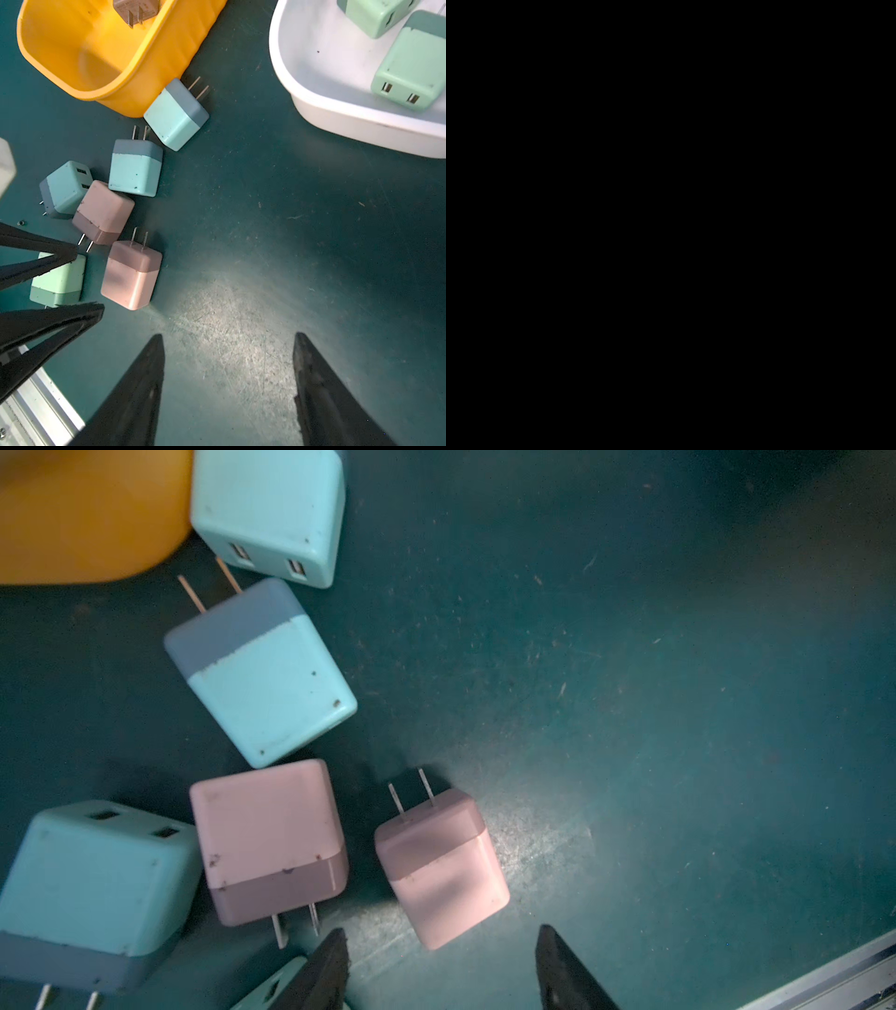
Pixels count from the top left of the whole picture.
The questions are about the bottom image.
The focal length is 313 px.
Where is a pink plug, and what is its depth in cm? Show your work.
Pixel: (440, 866)
Edge pixels: (387, 880), (486, 827)
Span in pixels = √((486 − 387)² + (880 − 827)²) = 112 px
Physical span ≈ 3.9 cm
Distance = focal length × physical span ÷ span in pixels = 313 × 3.9 ÷ 112 = 10.9 cm
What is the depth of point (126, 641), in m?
0.109
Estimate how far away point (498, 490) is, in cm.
13.5
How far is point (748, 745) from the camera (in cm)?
17.7
